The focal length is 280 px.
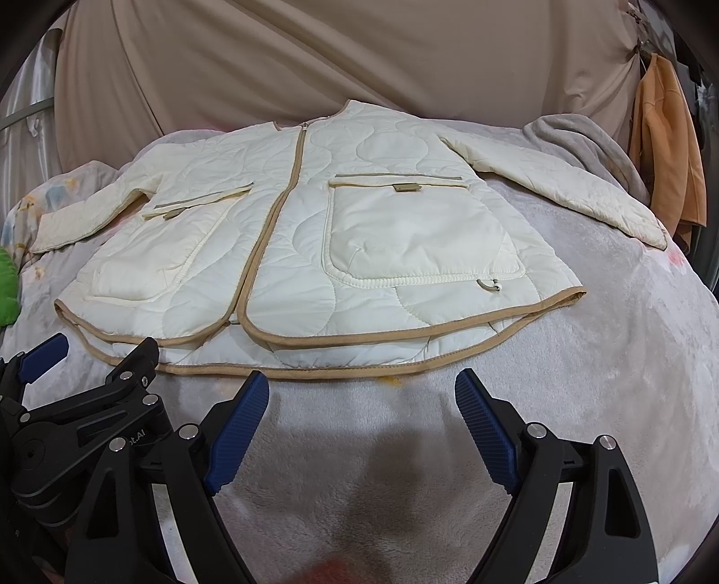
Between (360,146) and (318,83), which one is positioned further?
(318,83)

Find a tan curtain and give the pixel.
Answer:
(315, 59)

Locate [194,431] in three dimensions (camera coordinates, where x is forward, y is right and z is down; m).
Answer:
(0.070, -0.053, 0.042)

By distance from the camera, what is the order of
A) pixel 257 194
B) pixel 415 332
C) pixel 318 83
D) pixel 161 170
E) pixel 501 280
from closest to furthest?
pixel 415 332
pixel 501 280
pixel 257 194
pixel 161 170
pixel 318 83

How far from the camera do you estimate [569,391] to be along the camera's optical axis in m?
0.19

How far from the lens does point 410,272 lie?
26.7cm

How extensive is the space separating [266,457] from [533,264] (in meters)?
0.33

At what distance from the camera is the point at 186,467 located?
0.183 feet

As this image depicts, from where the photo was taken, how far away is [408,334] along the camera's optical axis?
223mm

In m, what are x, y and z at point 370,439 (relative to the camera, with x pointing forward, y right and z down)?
(0.183, 0.007, 0.099)

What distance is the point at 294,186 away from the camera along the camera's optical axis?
0.48 metres

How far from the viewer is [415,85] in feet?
2.60

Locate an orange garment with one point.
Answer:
(670, 135)

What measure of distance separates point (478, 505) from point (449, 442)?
0.05 meters

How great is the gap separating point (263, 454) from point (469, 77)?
123.7 cm

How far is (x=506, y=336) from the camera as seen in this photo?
23.4cm

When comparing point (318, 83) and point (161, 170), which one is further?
point (318, 83)

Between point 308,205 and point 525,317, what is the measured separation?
1.098 ft

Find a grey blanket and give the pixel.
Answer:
[580, 148]

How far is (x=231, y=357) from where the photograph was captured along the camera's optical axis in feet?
0.72
